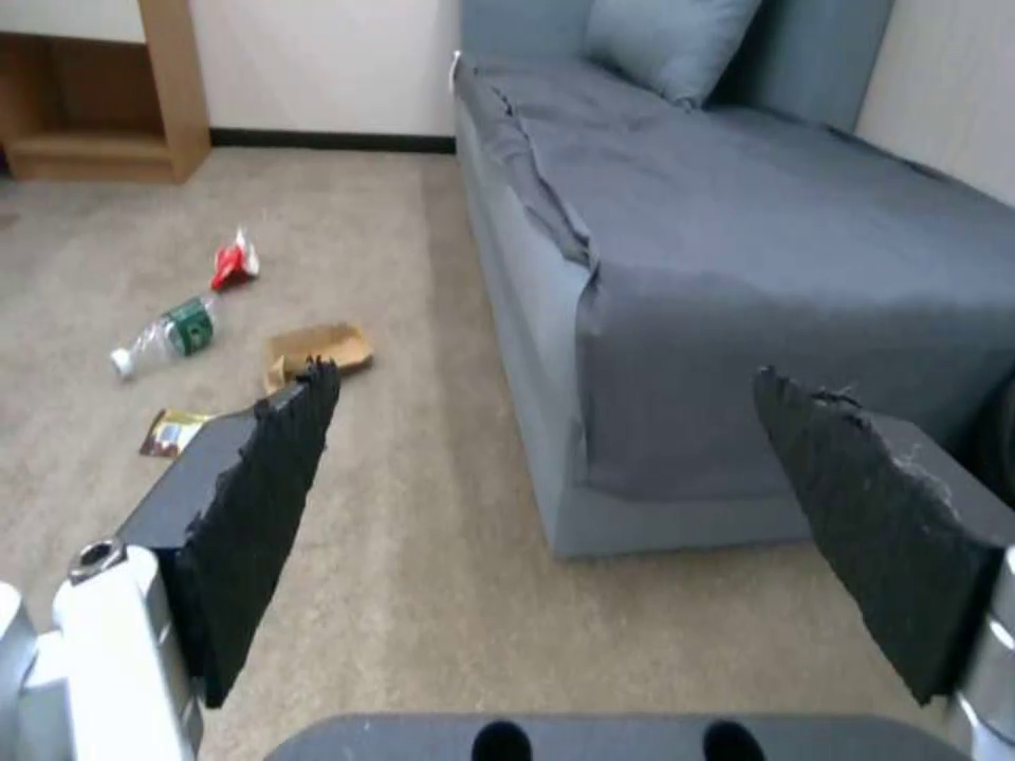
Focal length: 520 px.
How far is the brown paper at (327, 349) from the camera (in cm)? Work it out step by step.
Actual span ≈ 16.8 cm
Edge pixels: (267, 365), (366, 340)
Span in the image = √((366 - 267)² + (365 - 340)²) = 102 px
Distance = focal length × actual span / span in the image = 520 × 16.8 / 102 = 85.6 cm
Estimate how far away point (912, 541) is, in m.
0.08
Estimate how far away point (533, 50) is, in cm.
159.8
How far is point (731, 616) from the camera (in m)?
0.63
